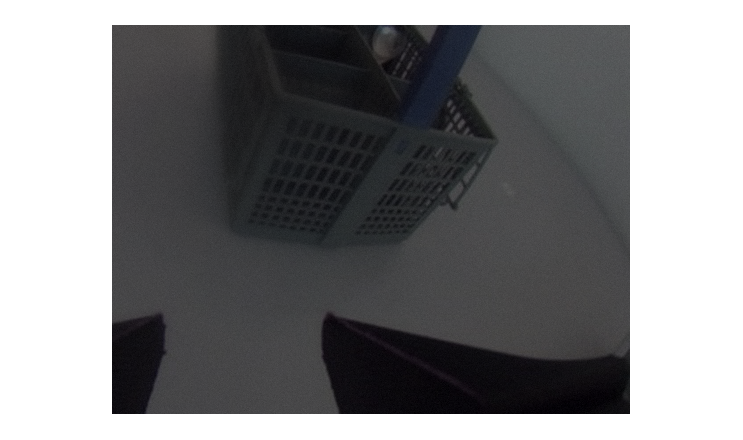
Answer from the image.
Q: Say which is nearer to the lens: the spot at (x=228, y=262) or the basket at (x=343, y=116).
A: The basket at (x=343, y=116)
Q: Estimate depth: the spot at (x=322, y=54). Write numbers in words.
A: Twenty-eight centimetres
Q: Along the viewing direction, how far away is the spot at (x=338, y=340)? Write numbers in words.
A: Eleven centimetres
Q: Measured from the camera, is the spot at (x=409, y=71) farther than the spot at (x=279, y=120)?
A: Yes
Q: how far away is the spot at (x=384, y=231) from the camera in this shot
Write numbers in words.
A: Thirty centimetres
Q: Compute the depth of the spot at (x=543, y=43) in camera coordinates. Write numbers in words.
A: Sixty-five centimetres
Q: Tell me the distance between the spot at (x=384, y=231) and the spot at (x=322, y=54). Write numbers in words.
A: Fourteen centimetres
